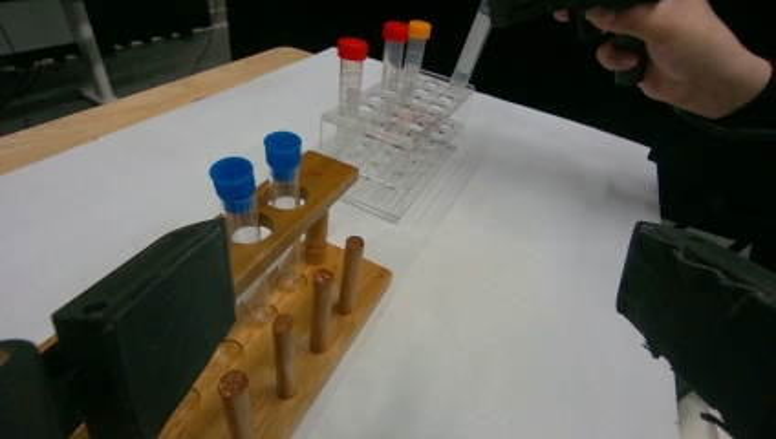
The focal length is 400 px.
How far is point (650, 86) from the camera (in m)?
0.340
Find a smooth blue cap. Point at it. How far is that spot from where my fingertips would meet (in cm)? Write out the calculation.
Where the fingertips would meet: at (421, 246), depth ~ 11.4 cm
Smooth blue cap: at (280, 141), depth ~ 17.6 cm
Forward = object depth - fingertip depth = 17.6 - 11.4 = 6.2 cm
Right of the fingertips ~ -5.7 cm
Down from the fingertips ~ -4.2 cm
Straight-line distance = sqrt(forward**2 + right**2 + down**2) = sqrt(6.2**2 + (-5.7)**2 + (-4.2)**2) = 9.4 cm
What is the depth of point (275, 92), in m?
0.494
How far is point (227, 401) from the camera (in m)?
0.137
